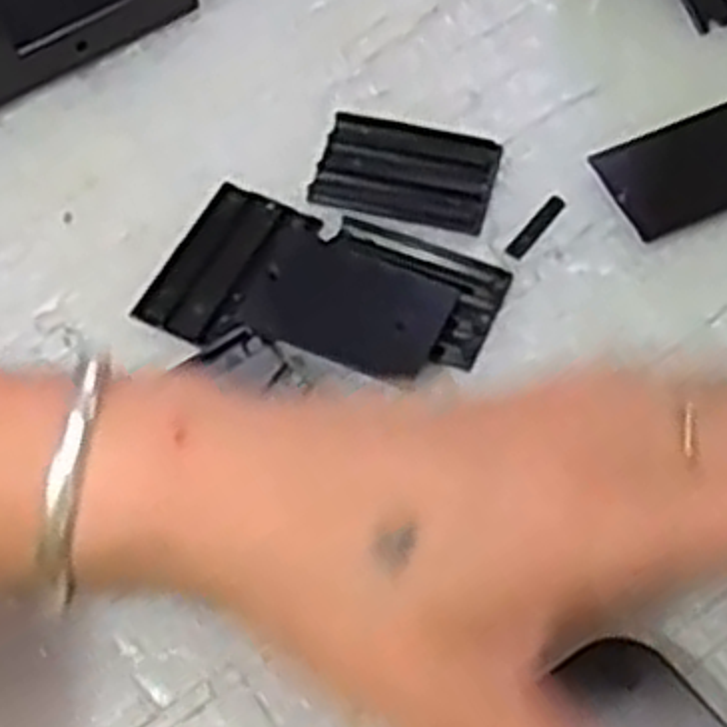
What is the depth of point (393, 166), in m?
0.408
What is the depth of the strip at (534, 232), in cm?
40.2
